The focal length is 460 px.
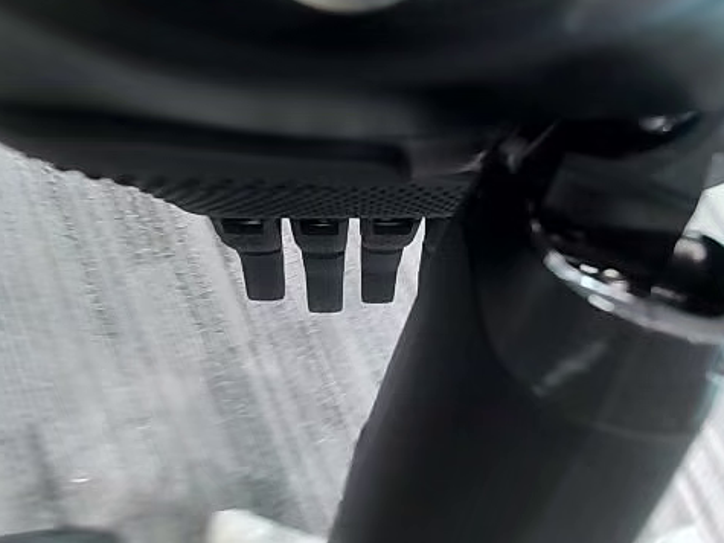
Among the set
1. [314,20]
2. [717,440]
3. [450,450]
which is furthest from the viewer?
[717,440]

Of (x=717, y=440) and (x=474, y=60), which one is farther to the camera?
(x=717, y=440)

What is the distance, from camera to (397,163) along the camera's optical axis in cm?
6.2

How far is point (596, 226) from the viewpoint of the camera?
60mm

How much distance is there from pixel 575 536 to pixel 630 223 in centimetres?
4.5

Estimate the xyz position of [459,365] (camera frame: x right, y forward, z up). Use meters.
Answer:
(0.014, 0.067, -0.014)

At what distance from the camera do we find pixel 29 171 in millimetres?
360

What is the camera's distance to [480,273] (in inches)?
2.52

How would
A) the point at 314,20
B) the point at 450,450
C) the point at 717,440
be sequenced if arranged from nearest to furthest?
1. the point at 314,20
2. the point at 450,450
3. the point at 717,440

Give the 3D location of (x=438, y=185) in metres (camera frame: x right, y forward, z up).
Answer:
(0.013, 0.080, 0.015)

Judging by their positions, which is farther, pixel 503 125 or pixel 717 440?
pixel 717 440

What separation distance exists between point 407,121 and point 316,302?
12.1 centimetres

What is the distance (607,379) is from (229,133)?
0.06 metres

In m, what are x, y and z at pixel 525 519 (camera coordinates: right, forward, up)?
(0.023, 0.066, -0.035)

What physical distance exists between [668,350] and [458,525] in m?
0.04

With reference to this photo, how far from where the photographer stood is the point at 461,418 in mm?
68

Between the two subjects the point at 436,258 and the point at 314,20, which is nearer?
the point at 314,20

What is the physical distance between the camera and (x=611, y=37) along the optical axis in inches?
1.84

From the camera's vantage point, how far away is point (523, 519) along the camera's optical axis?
66mm

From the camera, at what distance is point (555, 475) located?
0.207ft

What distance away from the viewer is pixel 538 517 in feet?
0.22

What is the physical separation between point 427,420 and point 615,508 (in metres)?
0.03
